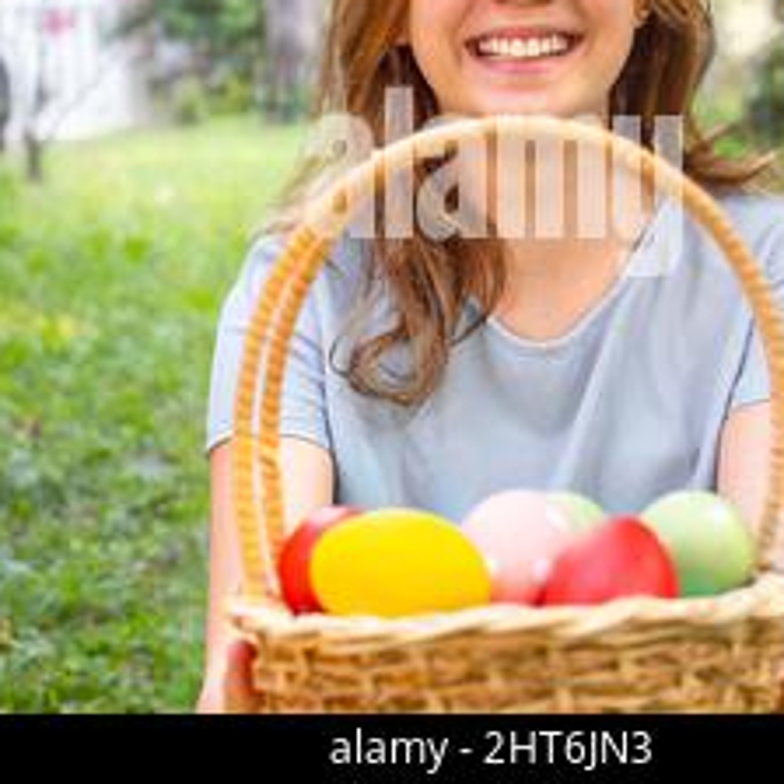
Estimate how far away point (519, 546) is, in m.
1.130
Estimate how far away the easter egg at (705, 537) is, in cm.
113.5
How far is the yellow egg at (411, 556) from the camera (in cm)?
109.7
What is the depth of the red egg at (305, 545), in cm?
114.3
